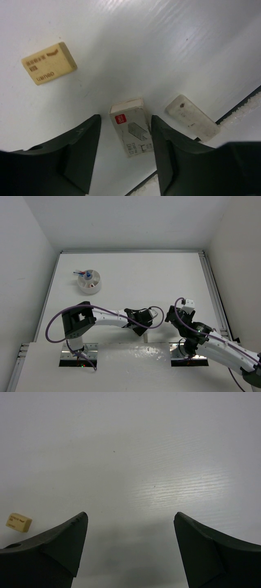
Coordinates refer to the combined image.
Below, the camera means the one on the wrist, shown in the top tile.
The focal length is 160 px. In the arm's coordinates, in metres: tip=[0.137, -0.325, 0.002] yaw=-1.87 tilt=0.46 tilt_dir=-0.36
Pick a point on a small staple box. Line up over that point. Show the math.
Small staple box: at (131, 131)
Going straight down, the gripper lands at: (125, 117)
Offset right in the picture ~ 0.004 m
Offset up in the picture ~ -0.001 m
Picture right, in the arm's axes = (cos(yaw), sin(yaw)) = (cos(-1.87), sin(-1.87)) = (-0.295, -0.956)
Picture up, in the arm's axes = (-sin(yaw), cos(yaw)) = (0.956, -0.295)
Move = offset right * picture right + offset up * picture up = 0.004 * (-0.295, -0.956) + (-0.001) * (0.956, -0.295) = (-0.002, -0.004) m
Goal = tip + move = (0.137, -0.325) + (-0.002, -0.004) = (0.135, -0.329) m
Length of the move = sqrt((-0.002)**2 + (-0.004)**2) = 0.004 m
Lined up already (within 0.02 m)? 0.004 < 0.02, so yes
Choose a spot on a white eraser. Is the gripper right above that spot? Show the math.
White eraser: at (191, 117)
Going straight down, the gripper lands at: (125, 117)
Offset right in the picture ~ 0.060 m
Offset up in the picture ~ 0.003 m
Picture right, in the arm's axes = (cos(yaw), sin(yaw)) = (cos(-1.87), sin(-1.87)) = (-0.295, -0.956)
Picture up, in the arm's axes = (-sin(yaw), cos(yaw)) = (0.956, -0.295)
Move = offset right * picture right + offset up * picture up = 0.060 * (-0.295, -0.956) + 0.003 * (0.956, -0.295) = (-0.015, -0.058) m
Goal = tip + move = (0.137, -0.325) + (-0.015, -0.058) = (0.122, -0.383) m
Length of the move = sqrt((-0.015)**2 + (-0.058)**2) = 0.060 m
Lined up (within 0.02 m)? 0.060 >= 0.02, so no
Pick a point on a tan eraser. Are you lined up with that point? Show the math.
Tan eraser: at (49, 63)
Going straight down, the gripper lands at: (125, 117)
Offset right in the picture ~ -0.054 m
Offset up in the picture ~ 0.053 m
Picture right, in the arm's axes = (cos(yaw), sin(yaw)) = (cos(-1.87), sin(-1.87)) = (-0.295, -0.956)
Picture up, in the arm's axes = (-sin(yaw), cos(yaw)) = (0.956, -0.295)
Move = offset right * picture right + offset up * picture up = -0.054 * (-0.295, -0.956) + 0.053 * (0.956, -0.295) = (0.067, 0.036) m
Goal = tip + move = (0.137, -0.325) + (0.067, 0.036) = (0.204, -0.289) m
Length of the move = sqrt(0.067**2 + 0.036**2) = 0.076 m
Lined up (within 0.02 m)? 0.076 >= 0.02, so no
